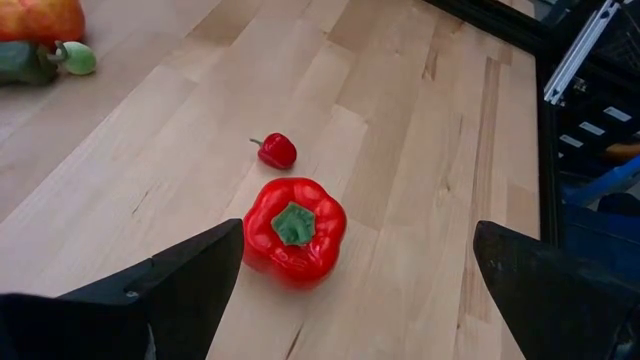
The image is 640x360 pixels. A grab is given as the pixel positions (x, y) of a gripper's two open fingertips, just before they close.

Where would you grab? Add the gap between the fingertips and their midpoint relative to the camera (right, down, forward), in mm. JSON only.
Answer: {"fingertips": [[267, 180], [287, 133]], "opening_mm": 59, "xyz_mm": [-45, -27, 320]}

